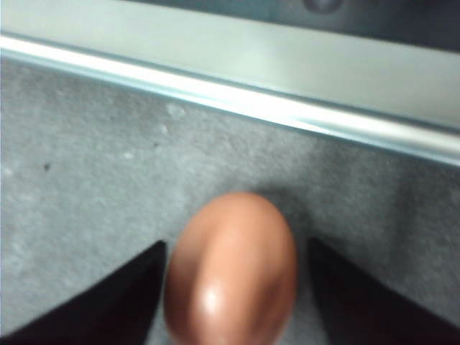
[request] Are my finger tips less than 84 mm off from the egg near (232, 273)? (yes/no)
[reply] Yes
